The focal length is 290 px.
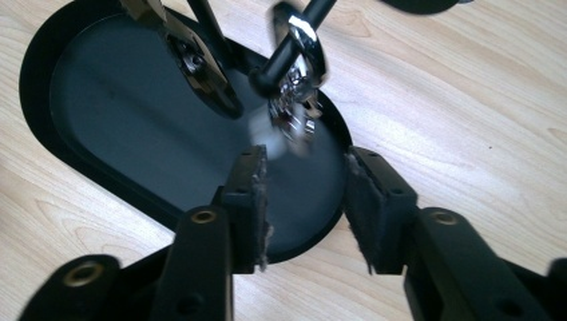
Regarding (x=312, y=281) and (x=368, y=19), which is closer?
(x=312, y=281)

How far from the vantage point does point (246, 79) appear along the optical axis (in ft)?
0.864

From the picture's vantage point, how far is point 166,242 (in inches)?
10.03

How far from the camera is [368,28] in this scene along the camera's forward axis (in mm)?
264

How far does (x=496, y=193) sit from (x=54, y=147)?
1.226 feet

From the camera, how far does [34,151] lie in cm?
26.7

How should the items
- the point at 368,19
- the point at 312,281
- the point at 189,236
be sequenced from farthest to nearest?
the point at 368,19, the point at 312,281, the point at 189,236

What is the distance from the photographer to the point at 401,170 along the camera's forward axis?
9.82 inches

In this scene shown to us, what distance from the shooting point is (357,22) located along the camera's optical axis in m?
0.265

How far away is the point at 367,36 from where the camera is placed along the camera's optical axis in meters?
0.263

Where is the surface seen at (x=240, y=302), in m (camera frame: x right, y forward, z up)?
(-0.036, 0.245, -0.121)

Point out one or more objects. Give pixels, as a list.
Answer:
- blurred silver keyring [301, 74]

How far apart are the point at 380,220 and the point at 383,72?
0.216m

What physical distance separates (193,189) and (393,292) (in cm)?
19.2

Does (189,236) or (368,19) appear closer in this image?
(189,236)

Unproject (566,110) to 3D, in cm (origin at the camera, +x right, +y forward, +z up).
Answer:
(24.3, 24.8, 4.3)

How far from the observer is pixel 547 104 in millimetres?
249

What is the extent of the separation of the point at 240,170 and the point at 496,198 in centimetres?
24.9
